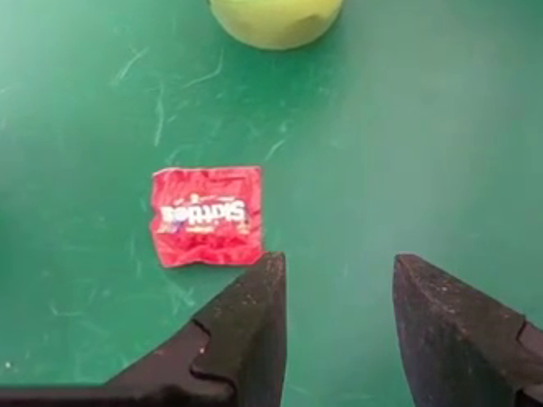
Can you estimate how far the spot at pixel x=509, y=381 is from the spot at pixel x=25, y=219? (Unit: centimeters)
They're about 39.7 centimeters apart.
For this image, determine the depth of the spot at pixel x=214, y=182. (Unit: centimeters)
About 39.3 centimeters.
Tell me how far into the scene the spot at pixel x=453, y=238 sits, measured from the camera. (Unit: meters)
It's roughly 0.380 meters from the lens.
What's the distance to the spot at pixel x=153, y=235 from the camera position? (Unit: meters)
It's roughly 0.378 meters from the lens.
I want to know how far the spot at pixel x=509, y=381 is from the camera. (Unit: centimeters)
I'd say 6.0 centimeters.
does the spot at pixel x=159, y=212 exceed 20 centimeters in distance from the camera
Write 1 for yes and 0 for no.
1
